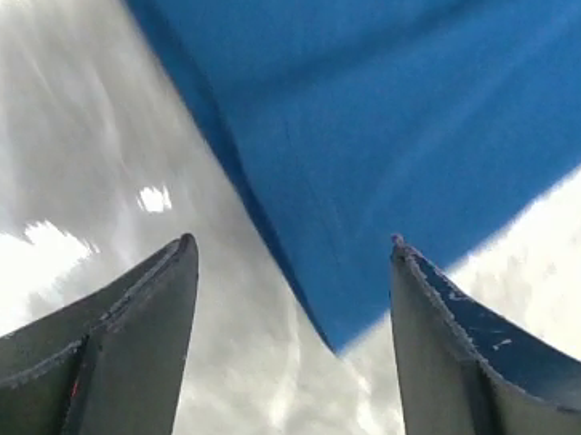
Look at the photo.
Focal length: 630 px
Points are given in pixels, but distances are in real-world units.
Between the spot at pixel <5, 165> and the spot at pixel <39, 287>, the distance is 0.045 m.
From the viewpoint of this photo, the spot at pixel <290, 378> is 0.281 m away.
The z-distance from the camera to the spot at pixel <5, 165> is 0.213 m.
